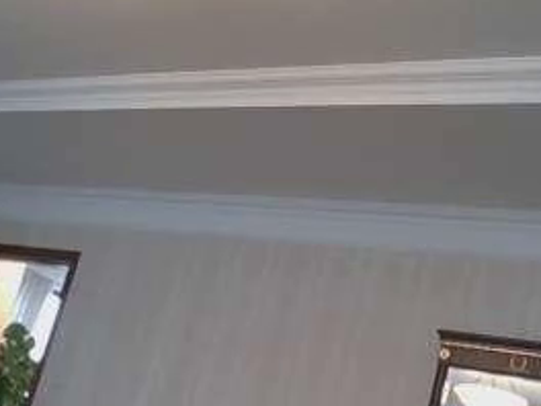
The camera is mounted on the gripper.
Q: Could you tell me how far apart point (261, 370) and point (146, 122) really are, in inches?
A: 51.1 in.
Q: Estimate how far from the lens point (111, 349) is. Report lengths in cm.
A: 435.7 cm.
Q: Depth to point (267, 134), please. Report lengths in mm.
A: 3510 mm.
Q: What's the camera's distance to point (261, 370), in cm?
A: 387.4 cm.
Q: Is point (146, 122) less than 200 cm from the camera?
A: No.
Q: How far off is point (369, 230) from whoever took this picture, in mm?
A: 3934 mm.
